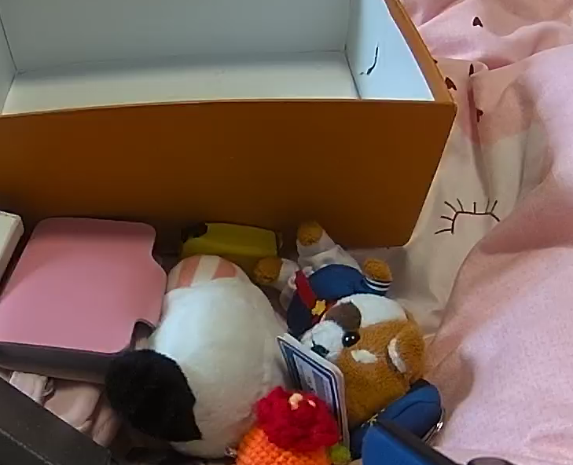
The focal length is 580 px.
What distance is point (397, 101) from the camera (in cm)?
27.7

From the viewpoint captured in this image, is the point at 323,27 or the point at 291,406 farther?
the point at 323,27

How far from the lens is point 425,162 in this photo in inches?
12.10

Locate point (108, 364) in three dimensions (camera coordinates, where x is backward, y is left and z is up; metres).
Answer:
(-0.247, 0.078, -0.058)

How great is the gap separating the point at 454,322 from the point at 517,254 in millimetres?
55

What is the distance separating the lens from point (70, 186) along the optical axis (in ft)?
0.99

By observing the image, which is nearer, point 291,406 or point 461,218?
point 291,406

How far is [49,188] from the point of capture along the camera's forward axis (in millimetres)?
302

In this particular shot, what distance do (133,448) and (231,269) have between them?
103 millimetres

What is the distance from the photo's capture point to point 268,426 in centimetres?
24.9

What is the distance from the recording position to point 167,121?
275 mm

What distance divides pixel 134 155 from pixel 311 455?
16.8cm

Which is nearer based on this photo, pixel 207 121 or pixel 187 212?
pixel 207 121

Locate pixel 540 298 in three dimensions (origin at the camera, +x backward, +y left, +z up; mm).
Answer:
(-264, -123, -27)

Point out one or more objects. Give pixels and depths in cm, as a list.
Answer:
- yellow toy (233, 239): 32.0 cm
- orange box (178, 164): 29.7 cm
- brown-and-white plush dog (374, 345): 26.9 cm
- pink case (76, 290): 26.7 cm
- dark grey folded box (5, 447): 17.1 cm

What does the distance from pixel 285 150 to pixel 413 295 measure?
113 mm

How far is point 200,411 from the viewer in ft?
0.83

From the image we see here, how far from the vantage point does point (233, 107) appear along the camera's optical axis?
273mm
